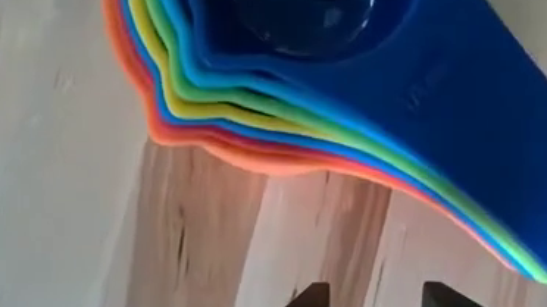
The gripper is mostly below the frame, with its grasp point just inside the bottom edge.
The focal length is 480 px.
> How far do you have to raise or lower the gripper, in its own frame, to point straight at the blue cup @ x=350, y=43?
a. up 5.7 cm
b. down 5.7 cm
a.
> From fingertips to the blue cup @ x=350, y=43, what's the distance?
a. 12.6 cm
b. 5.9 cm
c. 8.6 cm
b.
